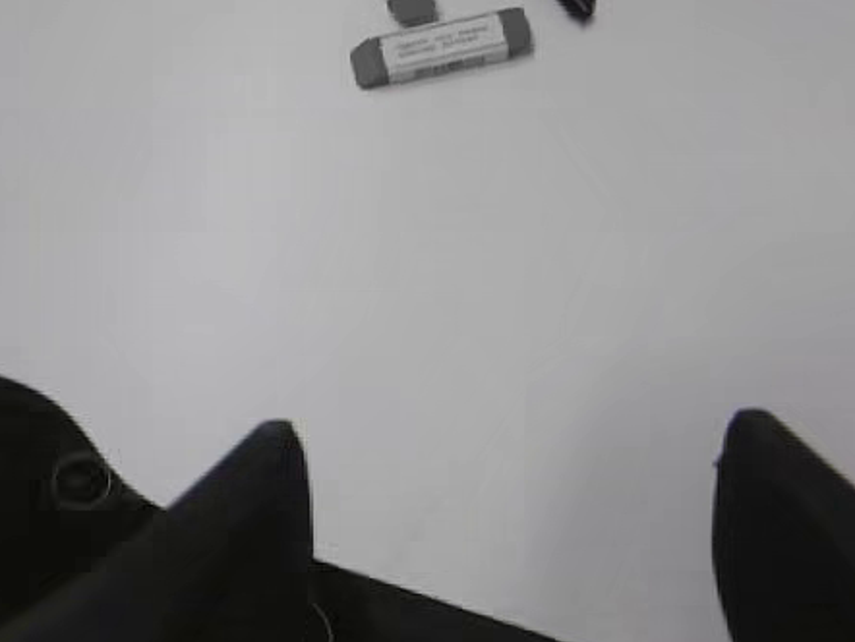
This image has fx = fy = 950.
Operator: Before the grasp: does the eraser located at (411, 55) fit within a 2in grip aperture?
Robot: Yes
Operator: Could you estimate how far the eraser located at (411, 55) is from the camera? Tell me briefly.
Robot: 13in or so.
